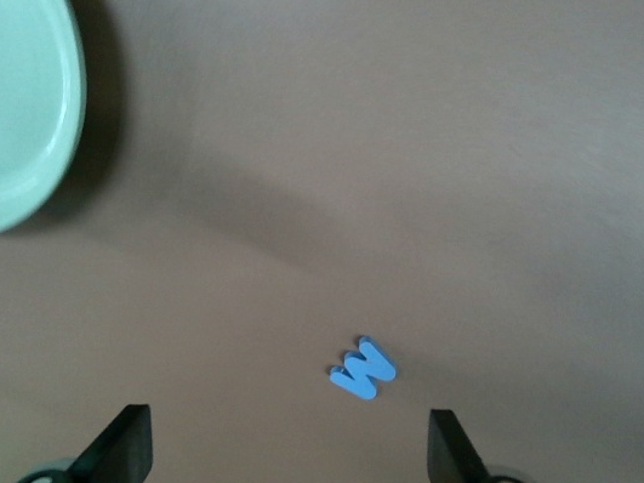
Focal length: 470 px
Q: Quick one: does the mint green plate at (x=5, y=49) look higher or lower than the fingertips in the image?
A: The mint green plate at (x=5, y=49) is higher in the image.
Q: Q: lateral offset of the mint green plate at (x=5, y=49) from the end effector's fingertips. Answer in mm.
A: 168 millimetres left, roughly.
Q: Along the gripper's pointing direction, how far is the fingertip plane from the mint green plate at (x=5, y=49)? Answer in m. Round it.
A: About 0.11 metres, forward only.
